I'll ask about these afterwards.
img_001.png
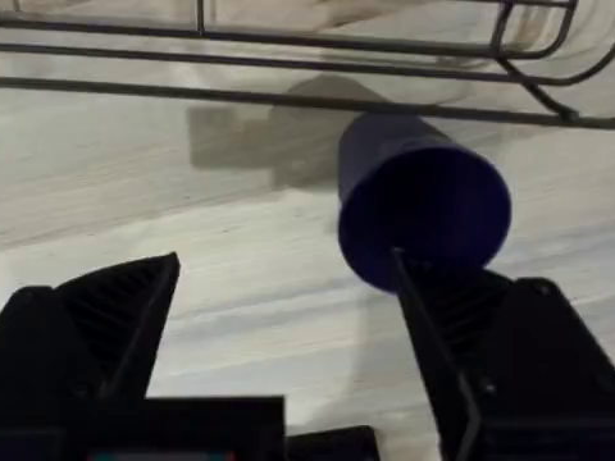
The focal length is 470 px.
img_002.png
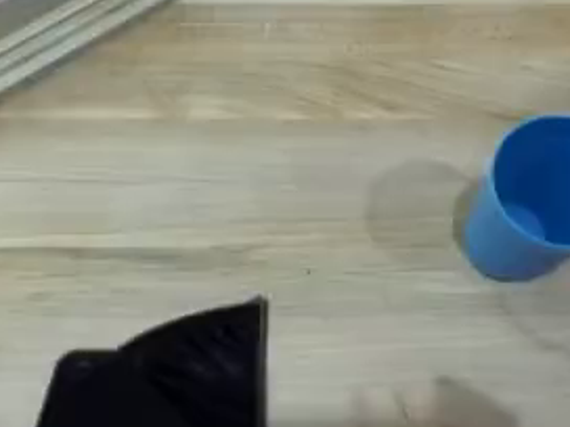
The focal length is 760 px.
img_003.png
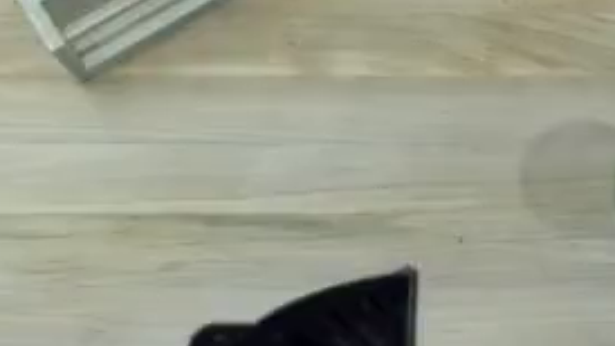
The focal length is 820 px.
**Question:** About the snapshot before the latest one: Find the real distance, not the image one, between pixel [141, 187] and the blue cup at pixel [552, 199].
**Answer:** 26.4 cm

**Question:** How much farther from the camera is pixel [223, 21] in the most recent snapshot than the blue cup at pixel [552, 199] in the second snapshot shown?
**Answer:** 9.3 cm

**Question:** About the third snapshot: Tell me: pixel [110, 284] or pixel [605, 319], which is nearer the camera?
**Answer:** pixel [605, 319]

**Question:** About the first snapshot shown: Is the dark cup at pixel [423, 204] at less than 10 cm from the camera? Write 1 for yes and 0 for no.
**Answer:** 0

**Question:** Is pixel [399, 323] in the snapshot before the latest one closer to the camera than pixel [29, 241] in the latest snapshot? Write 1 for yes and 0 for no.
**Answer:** 1

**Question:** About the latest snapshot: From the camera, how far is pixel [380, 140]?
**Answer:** 51.6 cm

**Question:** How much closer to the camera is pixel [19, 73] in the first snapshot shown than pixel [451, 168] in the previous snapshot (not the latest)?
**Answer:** 25.6 cm

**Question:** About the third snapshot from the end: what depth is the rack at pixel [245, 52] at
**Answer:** 26.4 cm

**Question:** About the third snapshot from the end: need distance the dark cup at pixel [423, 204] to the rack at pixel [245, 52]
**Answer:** 13.4 cm

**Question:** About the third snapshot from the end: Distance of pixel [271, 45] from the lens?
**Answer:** 26.3 cm

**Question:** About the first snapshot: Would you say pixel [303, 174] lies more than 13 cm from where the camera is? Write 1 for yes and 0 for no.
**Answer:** 1

